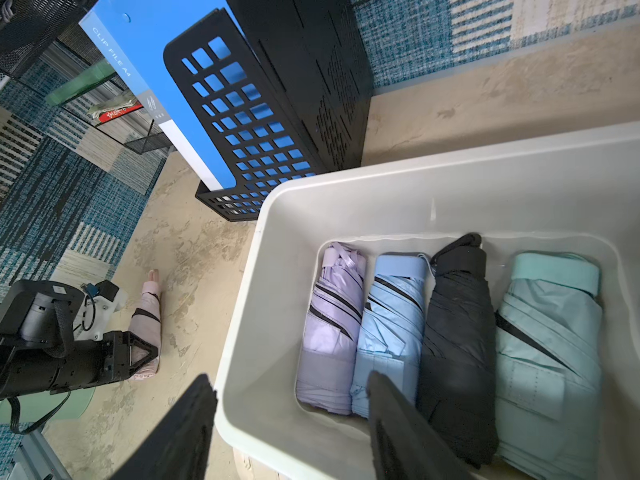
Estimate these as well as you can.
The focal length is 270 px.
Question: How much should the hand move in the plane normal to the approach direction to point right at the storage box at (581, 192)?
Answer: In the gripper frame, pointing the fingers straight at the storage box at (581, 192) calls for a shift of 8.3 inches right and 1.1 inches up.

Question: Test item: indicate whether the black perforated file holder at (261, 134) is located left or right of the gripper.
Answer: Left, no doubt.

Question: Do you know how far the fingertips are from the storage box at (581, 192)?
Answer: The fingertips are 9.8 inches from the storage box at (581, 192).

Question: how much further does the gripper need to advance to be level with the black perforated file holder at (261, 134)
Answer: Close to 9.7 inches.

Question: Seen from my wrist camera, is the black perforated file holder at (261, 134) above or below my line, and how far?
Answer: Move 2.0 inches up.

